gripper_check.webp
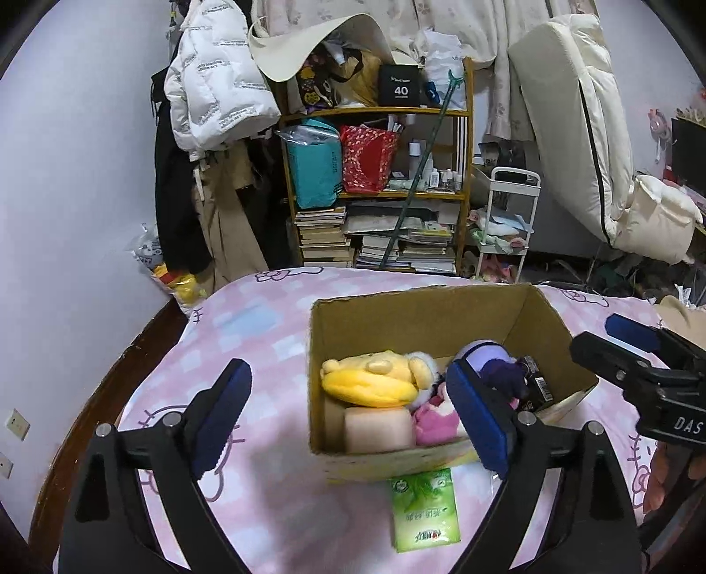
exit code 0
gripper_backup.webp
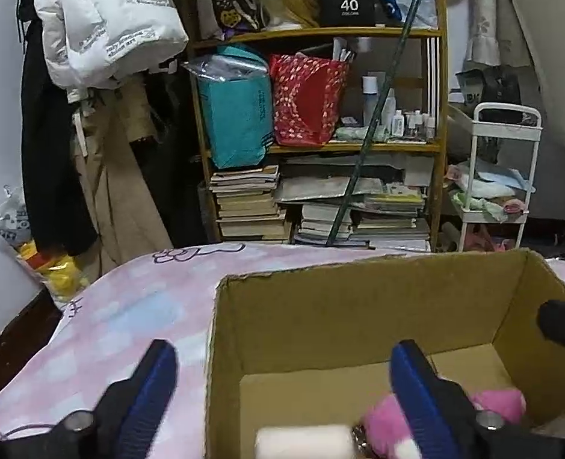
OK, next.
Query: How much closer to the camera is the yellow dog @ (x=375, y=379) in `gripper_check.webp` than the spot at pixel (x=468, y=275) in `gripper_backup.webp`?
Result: 5.6 centimetres.
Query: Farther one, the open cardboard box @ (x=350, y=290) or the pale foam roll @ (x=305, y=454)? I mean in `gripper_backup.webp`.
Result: The open cardboard box.
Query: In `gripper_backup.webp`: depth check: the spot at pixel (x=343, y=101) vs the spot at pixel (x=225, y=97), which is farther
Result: The spot at pixel (x=343, y=101).
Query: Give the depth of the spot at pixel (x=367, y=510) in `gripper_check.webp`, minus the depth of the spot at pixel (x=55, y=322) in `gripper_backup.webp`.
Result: -89.7 centimetres.
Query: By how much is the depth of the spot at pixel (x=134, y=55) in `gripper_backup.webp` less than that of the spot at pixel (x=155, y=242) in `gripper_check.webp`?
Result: 18.7 centimetres.
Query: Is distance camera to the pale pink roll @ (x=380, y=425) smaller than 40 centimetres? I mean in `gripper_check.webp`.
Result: Yes.
